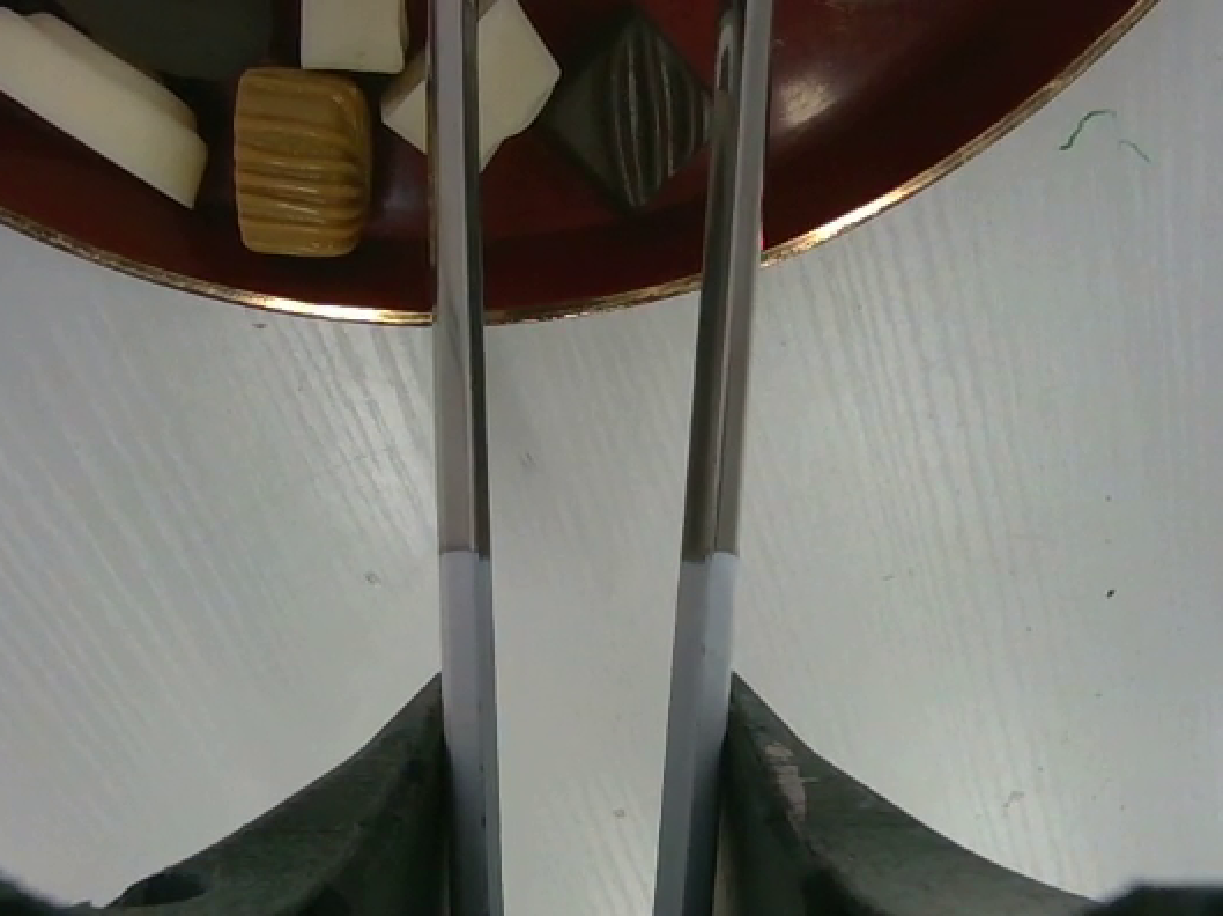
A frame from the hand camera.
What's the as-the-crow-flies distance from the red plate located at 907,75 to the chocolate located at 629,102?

5.2 centimetres.

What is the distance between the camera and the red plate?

17.5 centimetres.

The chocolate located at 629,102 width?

2.3 centimetres.

